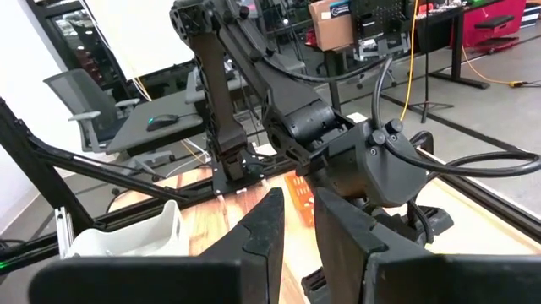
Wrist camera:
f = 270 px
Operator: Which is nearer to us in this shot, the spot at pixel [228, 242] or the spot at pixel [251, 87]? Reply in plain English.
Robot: The spot at pixel [228, 242], by the look of it.
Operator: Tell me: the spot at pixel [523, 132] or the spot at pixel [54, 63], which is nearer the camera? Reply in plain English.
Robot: It's the spot at pixel [523, 132].
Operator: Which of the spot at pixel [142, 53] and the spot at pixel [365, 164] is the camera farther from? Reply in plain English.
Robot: The spot at pixel [142, 53] sits farther back.
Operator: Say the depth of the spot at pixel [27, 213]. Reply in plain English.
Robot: The depth is 2.74 metres.
